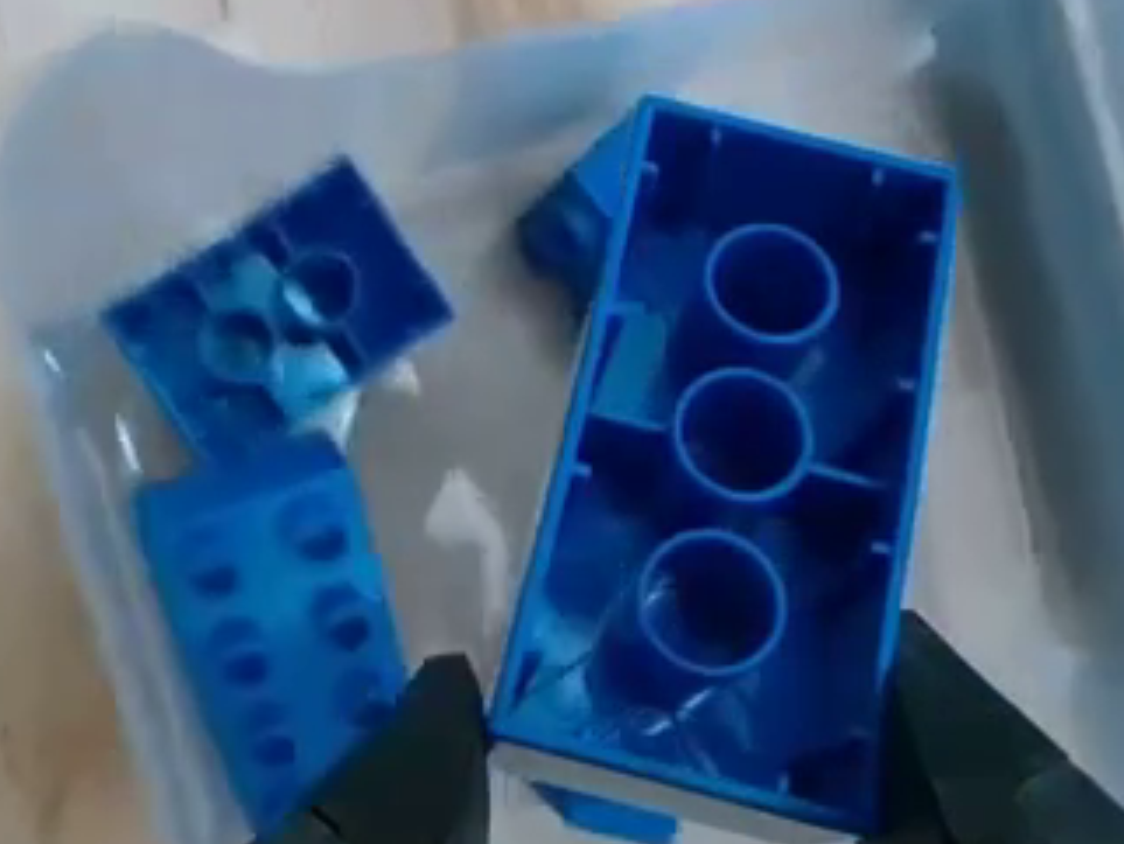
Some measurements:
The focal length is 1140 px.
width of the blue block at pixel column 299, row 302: 3.0 centimetres
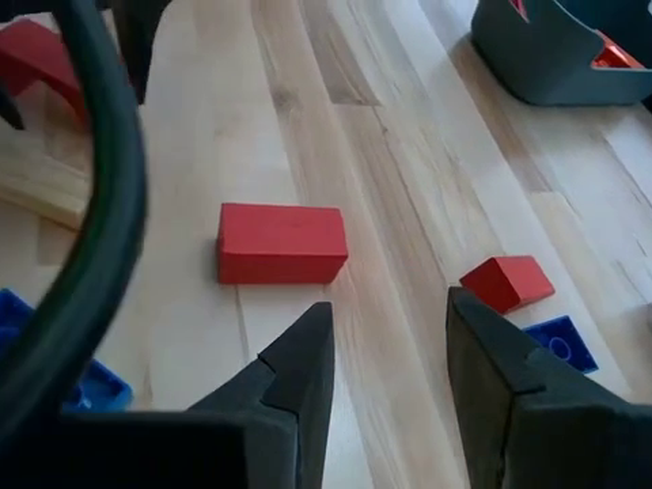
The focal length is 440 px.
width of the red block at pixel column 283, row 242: 3.8 centimetres
